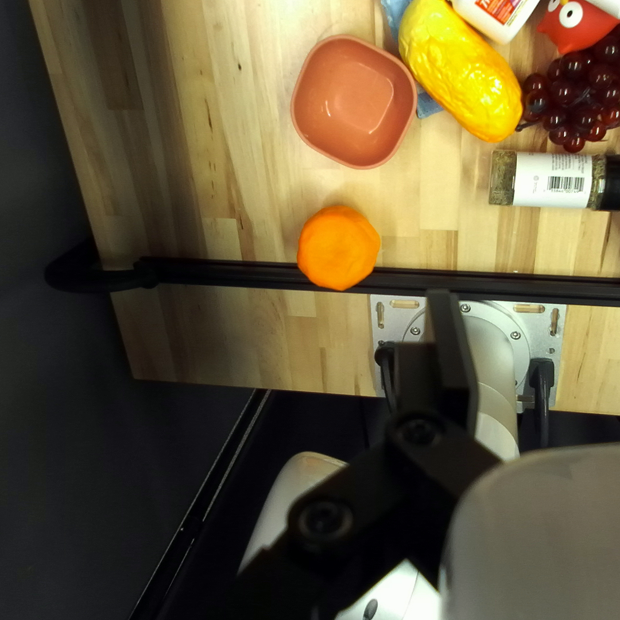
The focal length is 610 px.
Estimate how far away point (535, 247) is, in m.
0.55
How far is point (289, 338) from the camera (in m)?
0.65
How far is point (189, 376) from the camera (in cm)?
69.4
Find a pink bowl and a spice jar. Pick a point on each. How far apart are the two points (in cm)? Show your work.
Pink bowl: pixel (355, 97), depth ≈ 49.7 cm
Spice jar: pixel (538, 179), depth ≈ 47.3 cm
Gap in the image plane ≈ 16.1 cm
Depth gap = 49.7 − 47.3 = 2.4 cm
Straight-line distance = √(gap in the image plane² + depth gap²) = √(16.1² + 2.4²) = 16.3 cm
